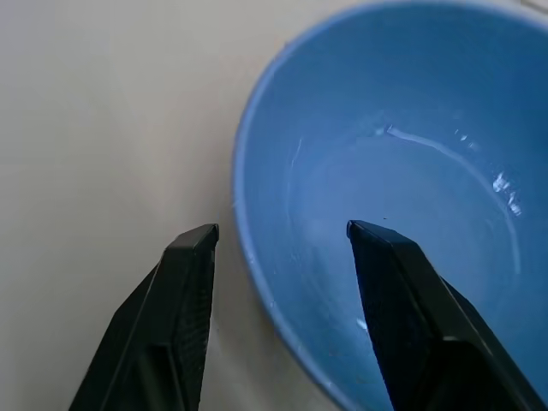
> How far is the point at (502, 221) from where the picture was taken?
5.7in
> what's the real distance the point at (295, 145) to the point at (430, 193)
2.5in
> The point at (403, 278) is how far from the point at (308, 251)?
2.4in
